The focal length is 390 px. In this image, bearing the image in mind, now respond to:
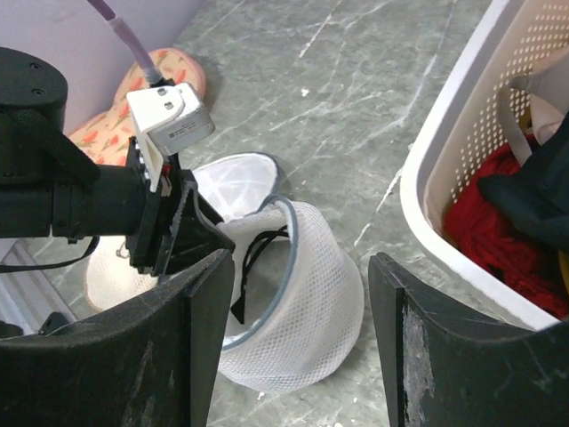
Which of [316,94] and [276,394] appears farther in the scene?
[316,94]

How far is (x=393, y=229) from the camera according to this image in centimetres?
39.6

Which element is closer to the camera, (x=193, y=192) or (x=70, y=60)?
(x=193, y=192)

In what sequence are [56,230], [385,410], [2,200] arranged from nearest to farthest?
[2,200] < [56,230] < [385,410]

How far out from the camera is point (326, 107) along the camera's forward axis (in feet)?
1.620

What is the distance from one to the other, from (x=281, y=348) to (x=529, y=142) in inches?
9.39

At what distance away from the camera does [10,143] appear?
22.6 cm

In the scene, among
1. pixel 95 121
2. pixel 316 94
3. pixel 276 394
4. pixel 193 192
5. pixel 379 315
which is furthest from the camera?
pixel 95 121

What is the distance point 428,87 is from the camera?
0.436 m

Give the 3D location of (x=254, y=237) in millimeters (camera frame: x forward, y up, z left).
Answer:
(397, -24, 29)

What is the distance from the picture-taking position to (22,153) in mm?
232

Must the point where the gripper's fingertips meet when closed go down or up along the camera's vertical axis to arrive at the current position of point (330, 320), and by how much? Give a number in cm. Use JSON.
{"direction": "down", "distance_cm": 7.0}

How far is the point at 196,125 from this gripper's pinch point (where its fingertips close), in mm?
155

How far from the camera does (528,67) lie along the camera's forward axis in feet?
0.879

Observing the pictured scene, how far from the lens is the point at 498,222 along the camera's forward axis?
238 millimetres

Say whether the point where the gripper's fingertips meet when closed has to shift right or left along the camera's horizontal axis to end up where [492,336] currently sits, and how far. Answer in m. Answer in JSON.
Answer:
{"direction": "right", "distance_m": 0.029}

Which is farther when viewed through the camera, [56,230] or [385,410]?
[385,410]

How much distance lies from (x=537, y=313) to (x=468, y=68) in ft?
0.438

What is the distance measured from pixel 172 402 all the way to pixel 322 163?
0.398 m

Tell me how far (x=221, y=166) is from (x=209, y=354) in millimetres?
434

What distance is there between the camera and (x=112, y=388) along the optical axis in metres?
0.064

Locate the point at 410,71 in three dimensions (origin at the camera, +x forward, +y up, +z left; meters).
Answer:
(0.455, 0.172, -0.153)

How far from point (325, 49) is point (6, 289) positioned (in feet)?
2.076

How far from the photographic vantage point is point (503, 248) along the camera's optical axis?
0.236 metres

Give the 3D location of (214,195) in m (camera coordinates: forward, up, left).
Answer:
(0.514, 0.024, 0.090)

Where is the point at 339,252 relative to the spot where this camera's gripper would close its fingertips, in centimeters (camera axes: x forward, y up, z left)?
(18.9, -1.6, -4.2)

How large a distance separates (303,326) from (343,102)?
0.299 meters
